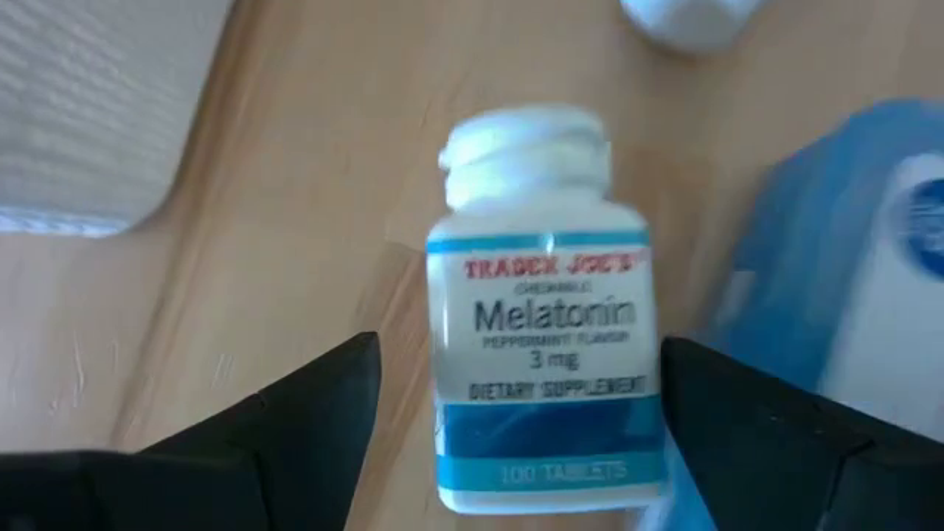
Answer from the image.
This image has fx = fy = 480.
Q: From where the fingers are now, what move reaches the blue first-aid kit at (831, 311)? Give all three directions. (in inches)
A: Right by 2.4 inches; up by 0.6 inches; back by 0.4 inches
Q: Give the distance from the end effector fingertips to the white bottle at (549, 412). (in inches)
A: 0.7 inches
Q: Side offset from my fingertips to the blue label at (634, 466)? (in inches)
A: Right by 0.8 inches
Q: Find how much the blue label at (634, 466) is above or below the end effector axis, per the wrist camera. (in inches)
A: Down by 0.5 inches
